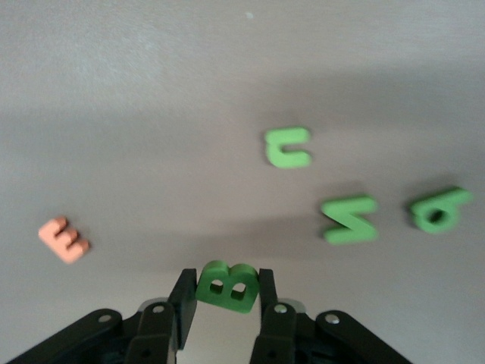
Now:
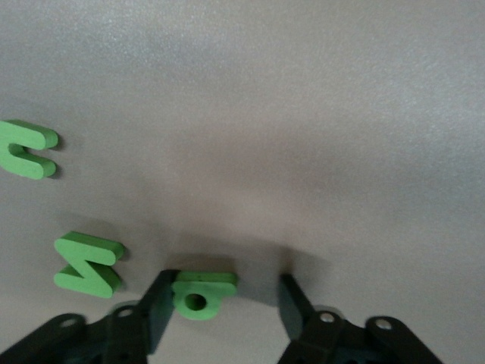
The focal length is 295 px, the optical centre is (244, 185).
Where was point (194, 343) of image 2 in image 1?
[441, 254]
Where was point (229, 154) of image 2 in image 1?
[445, 86]
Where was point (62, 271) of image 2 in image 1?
[330, 232]
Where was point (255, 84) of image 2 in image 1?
[457, 22]
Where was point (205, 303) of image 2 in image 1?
[449, 214]
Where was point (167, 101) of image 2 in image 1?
[386, 66]
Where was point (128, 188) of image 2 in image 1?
[367, 147]
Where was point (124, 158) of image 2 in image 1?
[360, 125]
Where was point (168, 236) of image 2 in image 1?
[406, 173]
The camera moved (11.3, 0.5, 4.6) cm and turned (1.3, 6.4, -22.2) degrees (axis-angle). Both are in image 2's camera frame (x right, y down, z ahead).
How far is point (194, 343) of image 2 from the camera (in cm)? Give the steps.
In image 1: (441, 254)
Lens distortion: small
Without the rotation = (441, 254) rotated by (-1.3, -6.4, 22.2) degrees = (360, 317)
Parallax in x = 360 - 194 = 166 px
Pixels from centre = 360 - 244 = 116 px
Depth = (focal length * move right - pixels from centre * move ahead) / parallax = (295 * 11.3 - 116 * 4.6) / 166 = (3333.5 - 533.6) / 166 = 2799.9 / 166 = 16.9 cm
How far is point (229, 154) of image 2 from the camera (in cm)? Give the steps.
In image 1: (445, 86)
Lens distortion: small
Without the rotation = (445, 86) rotated by (-1.3, -6.4, 22.2) degrees = (419, 171)
Parallax in x = 419 - 229 = 190 px
Pixels from centre = 419 - 244 = 175 px
Depth = (focal length * move right - pixels from centre * move ahead) / parallax = (295 * 11.3 - 175 * 4.6) / 190 = (3333.5 - 805) / 190 = 2528.5 / 190 = 13.3 cm
